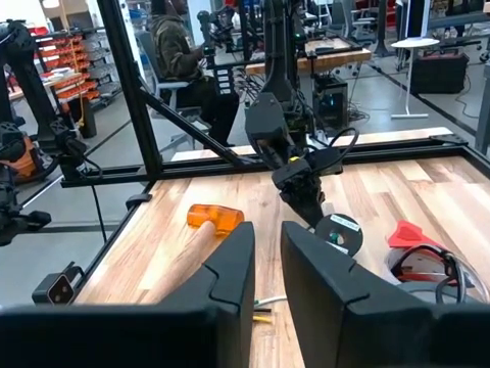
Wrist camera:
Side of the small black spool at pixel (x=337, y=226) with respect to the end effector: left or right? Right.
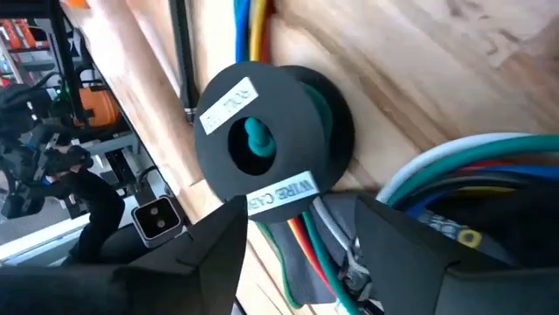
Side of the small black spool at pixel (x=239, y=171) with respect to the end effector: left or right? Left.
